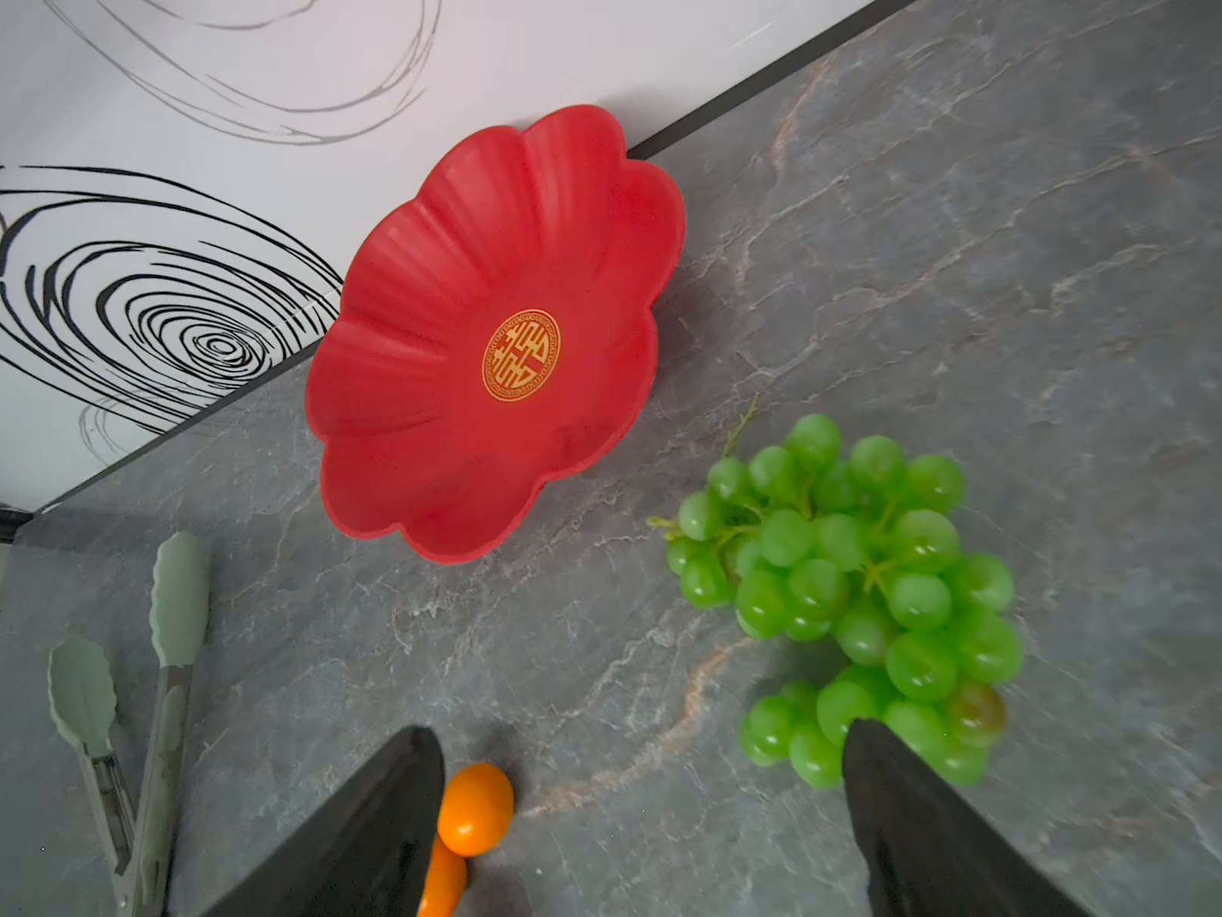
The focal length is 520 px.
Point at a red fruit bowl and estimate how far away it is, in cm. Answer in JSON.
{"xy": [432, 380], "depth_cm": 34.6}
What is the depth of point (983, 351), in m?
0.214
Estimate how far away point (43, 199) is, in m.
0.341
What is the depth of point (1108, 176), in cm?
21.3
